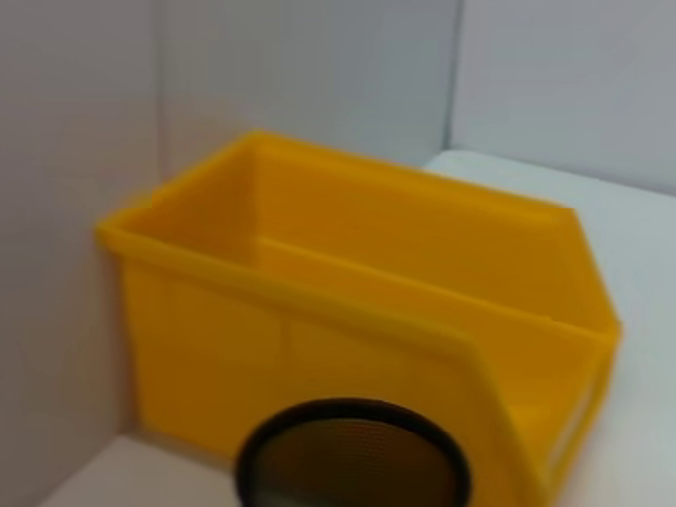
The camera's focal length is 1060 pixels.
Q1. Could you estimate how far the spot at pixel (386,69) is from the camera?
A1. 0.743 m.

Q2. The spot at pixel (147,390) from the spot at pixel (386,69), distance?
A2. 0.320 m.

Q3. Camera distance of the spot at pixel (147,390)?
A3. 0.524 m.

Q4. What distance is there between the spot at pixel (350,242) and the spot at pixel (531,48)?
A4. 0.333 m.

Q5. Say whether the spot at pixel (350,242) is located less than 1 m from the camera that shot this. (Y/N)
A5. Y.

